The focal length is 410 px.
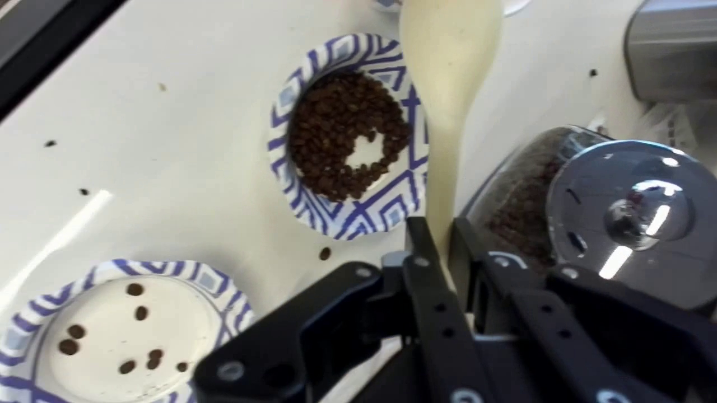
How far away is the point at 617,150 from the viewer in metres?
0.310

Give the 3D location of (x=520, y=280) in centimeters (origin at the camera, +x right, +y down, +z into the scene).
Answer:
(4.6, 2.2, 11.9)

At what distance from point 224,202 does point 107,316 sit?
107 millimetres

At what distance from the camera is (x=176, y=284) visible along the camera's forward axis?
294 millimetres

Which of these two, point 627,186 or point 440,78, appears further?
point 627,186

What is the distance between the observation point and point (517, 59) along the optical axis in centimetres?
40.3

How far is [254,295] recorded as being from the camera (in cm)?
32.8

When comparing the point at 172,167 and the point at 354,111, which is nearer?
the point at 172,167

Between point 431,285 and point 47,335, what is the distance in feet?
0.874

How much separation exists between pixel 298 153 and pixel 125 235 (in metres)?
0.127

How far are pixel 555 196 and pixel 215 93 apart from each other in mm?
253

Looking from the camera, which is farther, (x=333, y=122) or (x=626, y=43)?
(x=626, y=43)

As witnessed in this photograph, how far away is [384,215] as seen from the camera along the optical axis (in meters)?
0.334

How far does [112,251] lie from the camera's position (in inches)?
10.58

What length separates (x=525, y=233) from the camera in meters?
0.326

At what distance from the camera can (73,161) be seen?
0.245 m

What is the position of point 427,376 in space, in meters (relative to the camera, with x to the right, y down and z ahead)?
(0.012, 0.032, 0.076)
